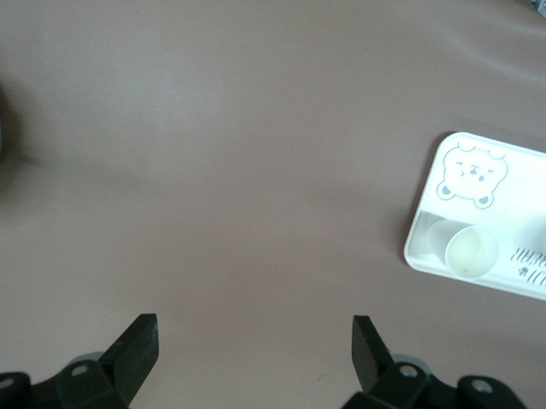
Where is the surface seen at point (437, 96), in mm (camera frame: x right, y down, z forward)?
(239, -165, 486)

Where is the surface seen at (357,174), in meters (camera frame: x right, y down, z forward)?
(0.126, -0.052, 0.508)

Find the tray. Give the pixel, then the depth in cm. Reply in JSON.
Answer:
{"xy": [520, 195], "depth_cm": 51.3}

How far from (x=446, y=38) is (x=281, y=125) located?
26.6 cm

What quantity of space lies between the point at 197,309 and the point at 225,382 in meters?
0.145

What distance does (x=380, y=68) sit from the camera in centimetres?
47.8

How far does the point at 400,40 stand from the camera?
1.545 feet

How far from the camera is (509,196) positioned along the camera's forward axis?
0.513 metres

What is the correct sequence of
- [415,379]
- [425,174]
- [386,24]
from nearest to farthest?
[415,379] → [386,24] → [425,174]

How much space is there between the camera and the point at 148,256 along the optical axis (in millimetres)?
533

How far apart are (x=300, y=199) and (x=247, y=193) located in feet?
0.271

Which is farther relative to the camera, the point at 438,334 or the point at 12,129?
the point at 438,334

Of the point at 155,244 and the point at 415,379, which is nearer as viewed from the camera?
the point at 415,379

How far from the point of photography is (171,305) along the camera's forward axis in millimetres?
549

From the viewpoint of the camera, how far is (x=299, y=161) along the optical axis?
504 millimetres

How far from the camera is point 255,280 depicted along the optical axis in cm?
54.1

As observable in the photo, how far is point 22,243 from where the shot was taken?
529mm

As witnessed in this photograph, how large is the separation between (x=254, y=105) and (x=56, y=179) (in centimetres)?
32.8
